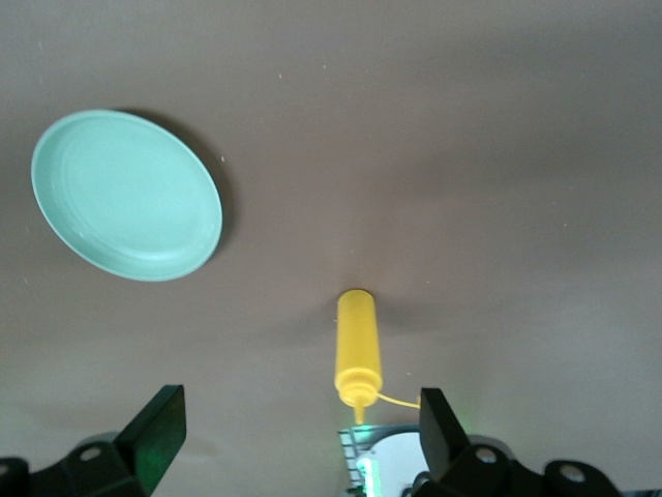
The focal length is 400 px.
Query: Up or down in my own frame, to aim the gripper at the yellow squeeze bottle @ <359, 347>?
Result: In the end effector's frame, pointing straight at the yellow squeeze bottle @ <359, 347> requires the gripper to move down.
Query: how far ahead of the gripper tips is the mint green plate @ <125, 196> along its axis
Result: 0.297 m more.
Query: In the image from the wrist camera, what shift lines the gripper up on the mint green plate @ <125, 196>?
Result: Move the gripper 0.220 m left and 0.087 m up.
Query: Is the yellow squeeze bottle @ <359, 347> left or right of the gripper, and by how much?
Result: Just about 0.041 m right.
